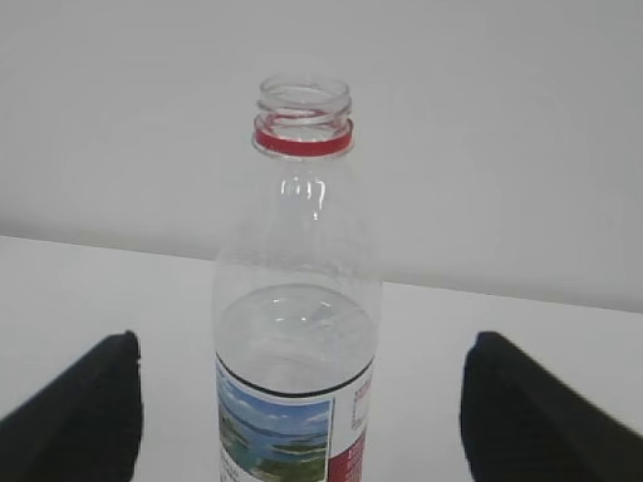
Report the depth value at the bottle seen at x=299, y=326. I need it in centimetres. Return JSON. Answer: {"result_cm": 21.0}
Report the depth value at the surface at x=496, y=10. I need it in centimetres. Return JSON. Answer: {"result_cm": 39.8}
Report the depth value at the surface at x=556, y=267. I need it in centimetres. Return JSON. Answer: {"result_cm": 49.4}
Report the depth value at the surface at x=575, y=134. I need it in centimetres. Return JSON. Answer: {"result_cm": 43.5}
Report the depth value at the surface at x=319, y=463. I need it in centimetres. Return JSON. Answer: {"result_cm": 23.3}
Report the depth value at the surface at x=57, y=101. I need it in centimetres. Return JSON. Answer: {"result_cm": 47.6}
